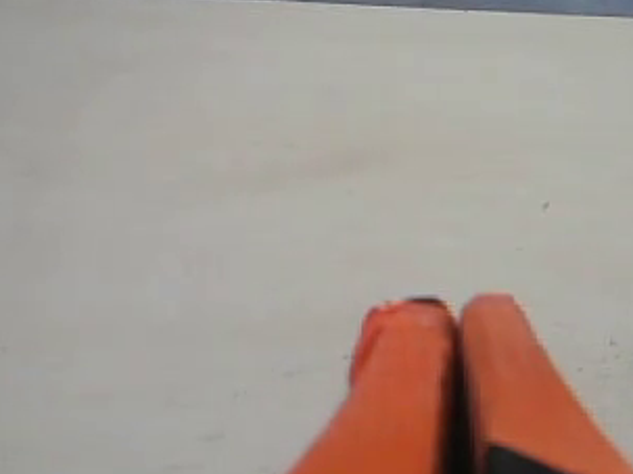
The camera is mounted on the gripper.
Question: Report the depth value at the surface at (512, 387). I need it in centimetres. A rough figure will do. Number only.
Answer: 9

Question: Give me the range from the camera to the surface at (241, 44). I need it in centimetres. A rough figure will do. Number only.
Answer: 62

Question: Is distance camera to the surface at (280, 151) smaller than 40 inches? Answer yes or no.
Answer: yes

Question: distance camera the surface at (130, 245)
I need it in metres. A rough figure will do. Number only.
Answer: 0.46

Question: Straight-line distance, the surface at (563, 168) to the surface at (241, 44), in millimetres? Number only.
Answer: 218

